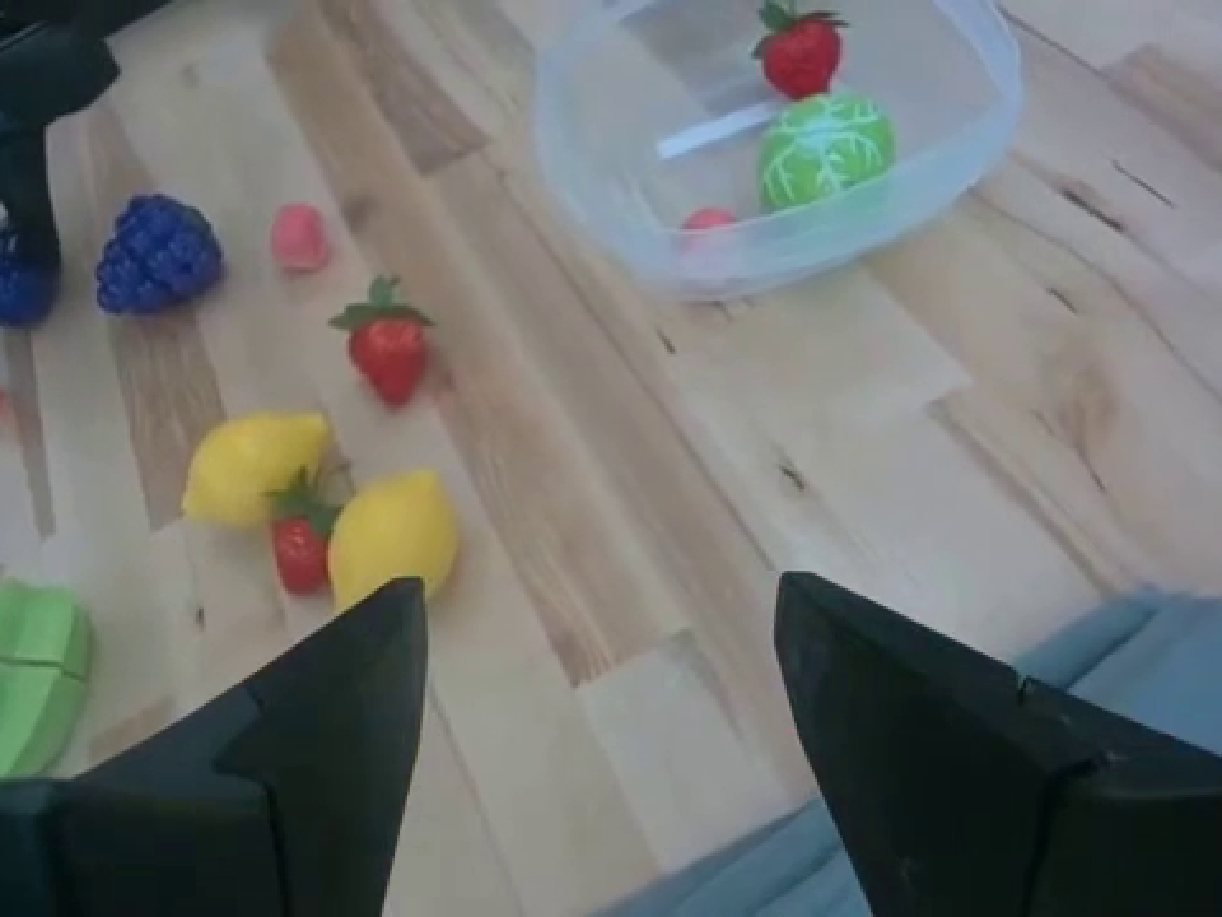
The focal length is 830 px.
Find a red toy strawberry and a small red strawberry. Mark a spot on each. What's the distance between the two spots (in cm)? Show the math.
Red toy strawberry: pixel (803, 49), depth ≈ 34.3 cm
Small red strawberry: pixel (304, 518), depth ≈ 30.2 cm
Offset in the image plane ≈ 27.4 cm
Depth offset = 34.3 - 30.2 = 4.1 cm
Distance = √(offset in the image plane² + depth offset²) = √(27.4² + 4.1²) = 27.7 cm
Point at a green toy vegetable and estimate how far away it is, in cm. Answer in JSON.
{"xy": [16, 666], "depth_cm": 30.0}
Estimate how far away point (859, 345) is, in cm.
31.0
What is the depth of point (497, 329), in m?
0.36
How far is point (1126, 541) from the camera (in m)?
0.25
